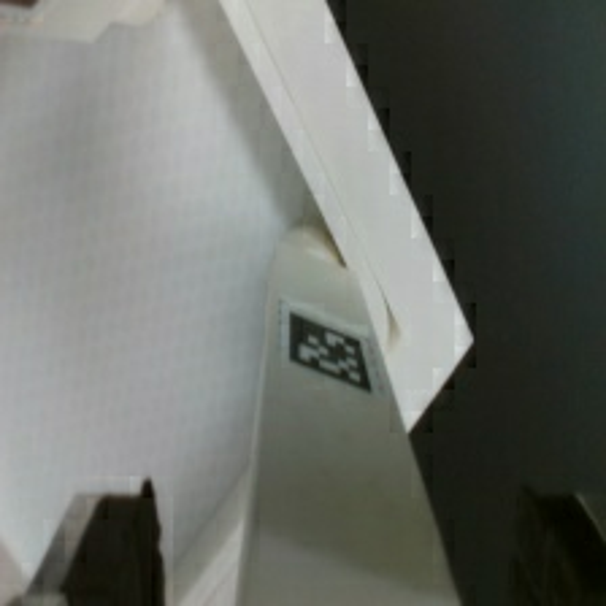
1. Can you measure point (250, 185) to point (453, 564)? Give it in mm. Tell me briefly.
About 144 millimeters apart.
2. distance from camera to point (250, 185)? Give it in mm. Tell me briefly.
I'd estimate 180 millimeters.
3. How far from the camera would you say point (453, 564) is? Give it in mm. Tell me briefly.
Maybe 214 millimeters.
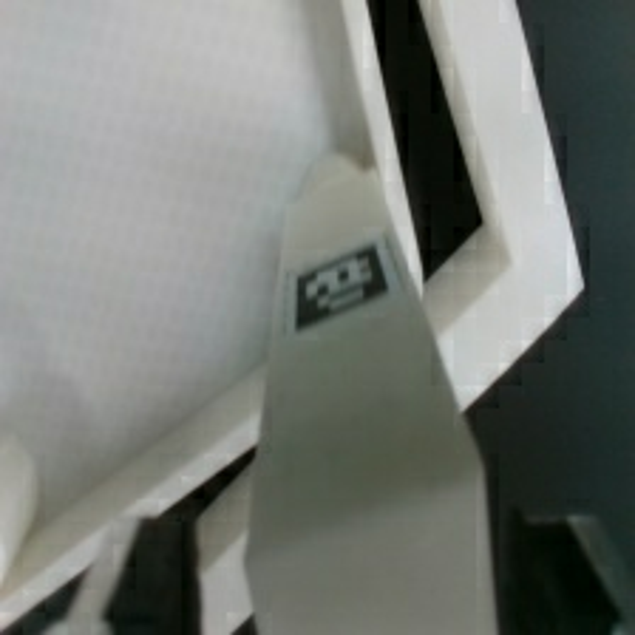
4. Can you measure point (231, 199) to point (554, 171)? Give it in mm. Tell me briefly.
About 117 millimeters apart.
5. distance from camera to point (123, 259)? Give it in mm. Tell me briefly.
I'd estimate 180 millimeters.
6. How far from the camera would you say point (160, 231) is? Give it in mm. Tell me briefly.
Maybe 178 millimeters.
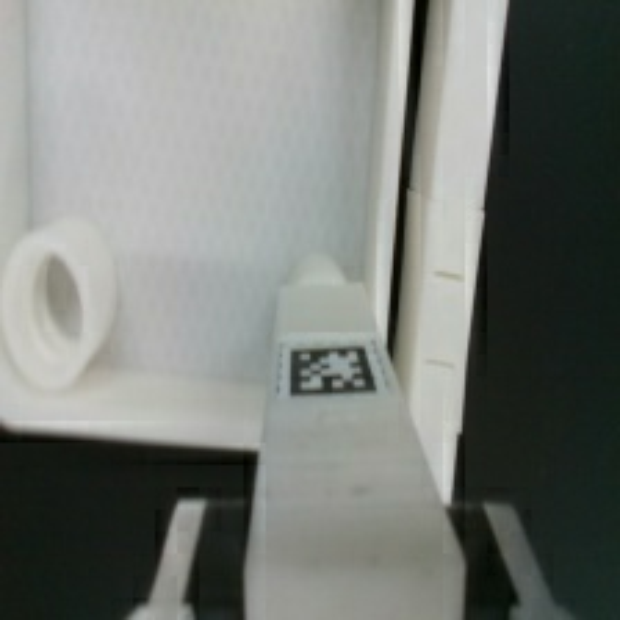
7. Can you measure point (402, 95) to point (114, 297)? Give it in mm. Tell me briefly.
About 123 millimeters apart.
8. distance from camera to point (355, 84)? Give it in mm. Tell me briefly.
I'd estimate 180 millimeters.
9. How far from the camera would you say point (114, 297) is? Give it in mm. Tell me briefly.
Maybe 181 millimeters.
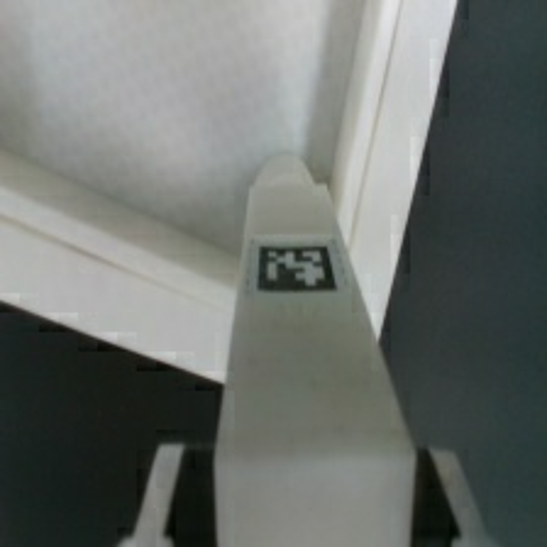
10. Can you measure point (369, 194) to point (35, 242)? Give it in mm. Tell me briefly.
About 142 millimeters apart.
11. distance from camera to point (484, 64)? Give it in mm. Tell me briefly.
I'd estimate 182 millimeters.
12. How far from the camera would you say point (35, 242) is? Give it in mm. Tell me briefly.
Maybe 163 millimeters.
